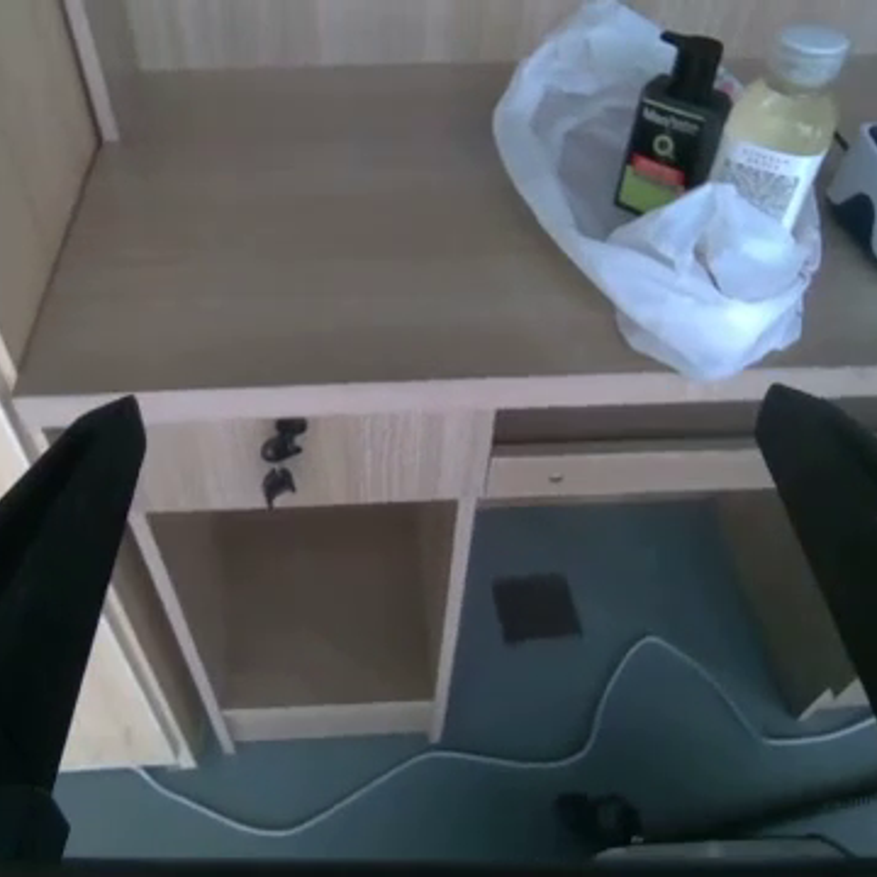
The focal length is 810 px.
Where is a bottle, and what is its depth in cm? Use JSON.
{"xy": [780, 125], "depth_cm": 45.6}
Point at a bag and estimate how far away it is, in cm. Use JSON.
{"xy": [700, 269], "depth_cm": 46.6}
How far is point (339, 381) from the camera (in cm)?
49.3
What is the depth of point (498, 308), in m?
0.540
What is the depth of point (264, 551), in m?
0.997
